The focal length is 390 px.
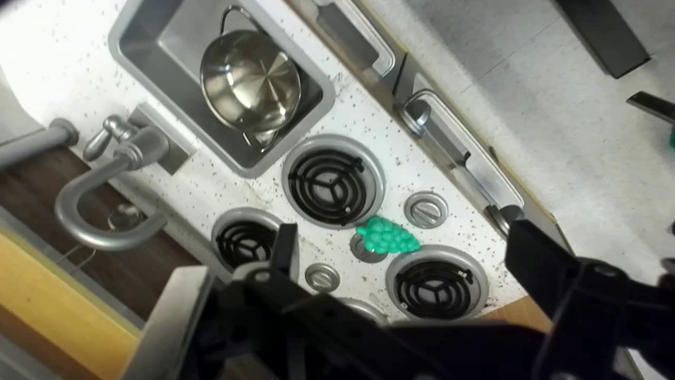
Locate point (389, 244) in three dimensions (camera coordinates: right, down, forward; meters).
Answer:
(0.067, 0.069, 0.490)

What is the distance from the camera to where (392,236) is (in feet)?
1.600

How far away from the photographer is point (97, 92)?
1.697ft

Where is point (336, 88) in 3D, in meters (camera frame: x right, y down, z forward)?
(0.000, -0.117, 0.447)

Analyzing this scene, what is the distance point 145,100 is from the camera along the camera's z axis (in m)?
0.506

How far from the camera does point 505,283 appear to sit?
0.518 metres

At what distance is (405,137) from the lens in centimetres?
45.9

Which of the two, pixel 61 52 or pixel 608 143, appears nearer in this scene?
pixel 61 52

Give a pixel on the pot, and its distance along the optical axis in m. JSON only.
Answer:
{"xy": [250, 79], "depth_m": 0.481}

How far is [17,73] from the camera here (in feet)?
1.749

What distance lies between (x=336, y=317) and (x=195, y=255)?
58.2cm

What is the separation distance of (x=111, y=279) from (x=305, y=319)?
54.1cm

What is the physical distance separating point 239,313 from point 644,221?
1.287 metres

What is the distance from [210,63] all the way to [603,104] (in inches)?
36.94

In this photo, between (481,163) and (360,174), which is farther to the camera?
(481,163)

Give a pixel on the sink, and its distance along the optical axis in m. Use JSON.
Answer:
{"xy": [173, 31], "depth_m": 0.518}

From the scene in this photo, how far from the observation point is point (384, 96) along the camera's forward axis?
492 mm

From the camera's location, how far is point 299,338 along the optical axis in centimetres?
9.2

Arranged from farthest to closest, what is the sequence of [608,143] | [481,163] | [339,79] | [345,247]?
[608,143] → [481,163] → [345,247] → [339,79]
